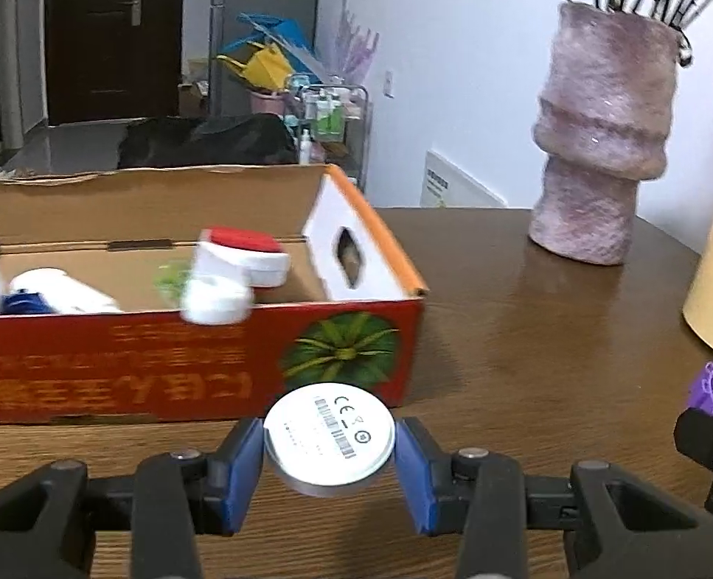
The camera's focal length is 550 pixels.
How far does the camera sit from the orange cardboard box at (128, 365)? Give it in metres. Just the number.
0.240

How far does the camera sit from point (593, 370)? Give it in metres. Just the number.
0.343

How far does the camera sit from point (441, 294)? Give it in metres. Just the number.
0.419

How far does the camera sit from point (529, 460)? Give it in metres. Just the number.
0.266

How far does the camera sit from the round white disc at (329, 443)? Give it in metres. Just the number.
0.142

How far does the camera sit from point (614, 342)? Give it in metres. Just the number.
0.377

